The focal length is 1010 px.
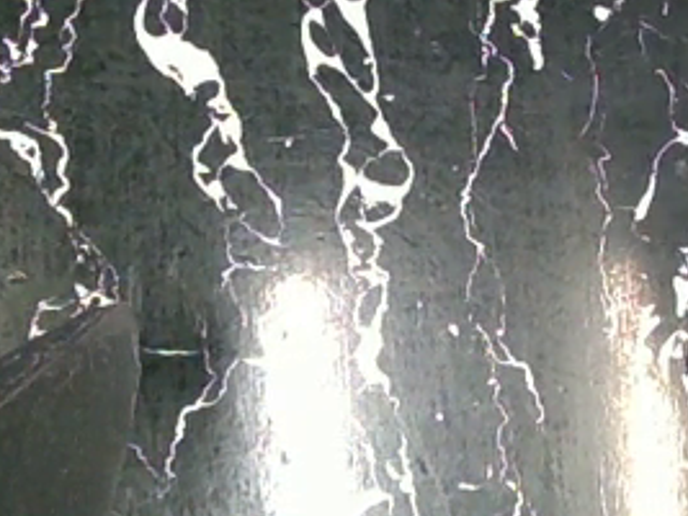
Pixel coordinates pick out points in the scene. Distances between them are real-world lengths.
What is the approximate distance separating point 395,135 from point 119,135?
0.09 m

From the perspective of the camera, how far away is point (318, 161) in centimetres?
34.2

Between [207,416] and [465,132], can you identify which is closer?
[207,416]

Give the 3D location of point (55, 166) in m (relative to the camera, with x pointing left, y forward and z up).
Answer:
(0.090, 0.322, 0.029)

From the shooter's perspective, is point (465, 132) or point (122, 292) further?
point (465, 132)

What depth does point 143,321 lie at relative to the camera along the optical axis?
325mm

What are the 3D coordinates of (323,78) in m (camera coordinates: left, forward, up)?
(0.007, 0.343, 0.061)

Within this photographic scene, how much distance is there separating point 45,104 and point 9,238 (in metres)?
0.04

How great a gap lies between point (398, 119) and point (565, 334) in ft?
0.32

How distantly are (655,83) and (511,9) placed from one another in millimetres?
65

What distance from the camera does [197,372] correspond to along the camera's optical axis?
1.079 ft

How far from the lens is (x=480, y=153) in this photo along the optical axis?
356 millimetres

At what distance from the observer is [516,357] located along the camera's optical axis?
13.99 inches

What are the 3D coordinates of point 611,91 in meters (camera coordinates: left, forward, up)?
(-0.101, 0.370, 0.063)

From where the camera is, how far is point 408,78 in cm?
35.1

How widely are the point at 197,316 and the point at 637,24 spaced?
0.20 m

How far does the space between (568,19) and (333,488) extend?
0.19 meters

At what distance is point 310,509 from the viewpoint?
13.21 inches

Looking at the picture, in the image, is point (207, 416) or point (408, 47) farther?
point (408, 47)

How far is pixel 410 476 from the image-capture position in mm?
344

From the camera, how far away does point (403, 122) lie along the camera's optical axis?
0.35 metres
